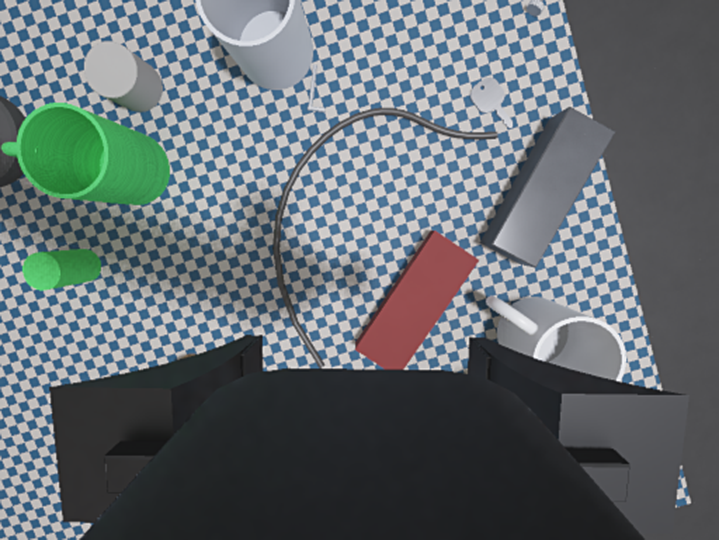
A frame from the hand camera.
* **dist the block seen at [416, 303] to the mug seen at [565, 342] (centimetres):** 15.7
* **lens-to-block seen at [416, 303] distance (centimetres):** 35.8
* **viewer distance to the hex key seen at [312, 92] (centimetres):** 36.0
* **the mug seen at [565, 342] camera distance (centimetres):** 38.0
* **camera distance difference the spot at [708, 341] vs the spot at [351, 350] (centimetres):** 67.1
* **the spot at [379, 78] depth estimate (centimetres):** 36.0
* **the spot at [363, 179] distance to camera (centimetres):** 37.1
* **the spot at [172, 314] z-depth (centimetres):** 39.0
